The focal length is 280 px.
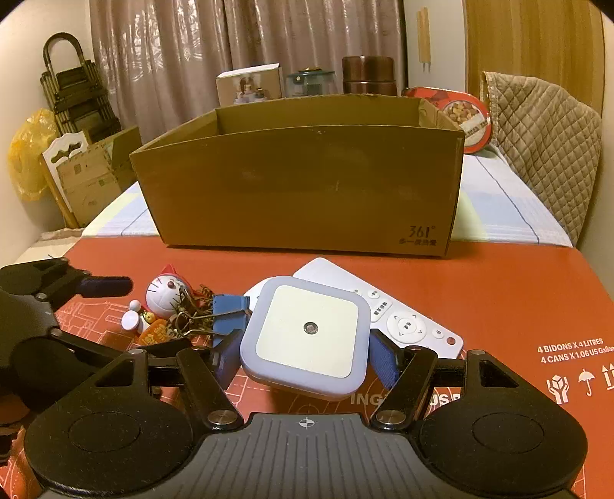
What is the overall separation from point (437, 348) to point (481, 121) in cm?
49.6

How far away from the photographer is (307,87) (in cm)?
50.5

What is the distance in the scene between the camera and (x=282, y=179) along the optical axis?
0.25 m

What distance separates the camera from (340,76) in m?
1.19

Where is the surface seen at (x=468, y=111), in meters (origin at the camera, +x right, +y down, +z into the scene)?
(0.321, -0.307, 0.446)

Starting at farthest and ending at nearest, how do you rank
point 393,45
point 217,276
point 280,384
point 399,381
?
point 393,45 → point 217,276 → point 280,384 → point 399,381

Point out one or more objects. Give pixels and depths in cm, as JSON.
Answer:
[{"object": "night light", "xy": [307, 334], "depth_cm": 13.1}]

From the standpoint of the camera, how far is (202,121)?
1.243 ft

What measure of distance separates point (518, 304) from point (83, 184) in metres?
1.47

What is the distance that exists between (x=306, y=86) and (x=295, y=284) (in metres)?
0.51

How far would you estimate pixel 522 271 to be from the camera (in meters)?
0.24

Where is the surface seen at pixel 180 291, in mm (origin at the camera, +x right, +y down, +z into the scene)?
(-103, 21, 218)

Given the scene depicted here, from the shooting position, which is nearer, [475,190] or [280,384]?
[280,384]

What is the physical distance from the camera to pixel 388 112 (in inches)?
14.33

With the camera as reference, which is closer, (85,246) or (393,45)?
(85,246)

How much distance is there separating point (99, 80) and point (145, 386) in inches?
88.46

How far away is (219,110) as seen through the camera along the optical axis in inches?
16.16

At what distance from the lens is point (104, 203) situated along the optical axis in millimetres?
1019
